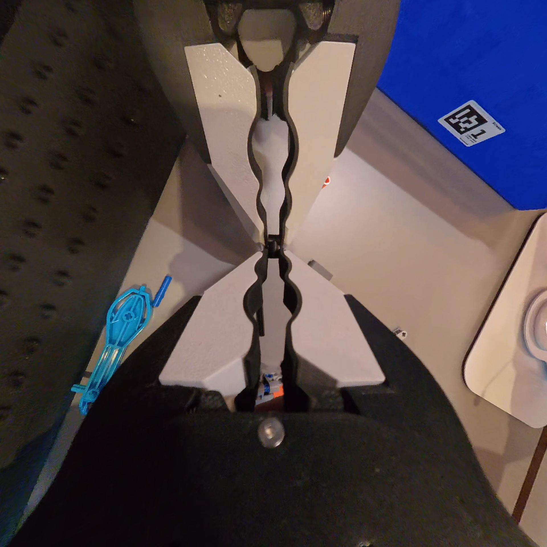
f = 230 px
How much distance lies between the surface at (481, 104) and the surface at (313, 67), point to point? Answer in centimetres. Just the number.
16.7
Is the surface at (313, 67) more remote from the camera than the surface at (380, 258)? (yes/no)
no
Judge whether the surface at (503, 205) lies more than 17 cm away from the camera. (yes/no)
yes
In this picture, how far from the camera is the surface at (481, 104)? Answer in centimetres. Just the number.
17.1
Depth estimate for the surface at (537, 325), please. Answer in centimetres. Just the number.
25.7
Give me the range from the camera to the surface at (508, 95). Answer in centimetres. Just the number.
15.7
camera to the surface at (13, 362) distance pls
Answer in centimetres. Just the number.
13.7
If you stretched a string from the surface at (380, 258) straight to the surface at (537, 325), how long would it be? Answer in centimetres. Just the number.
21.2
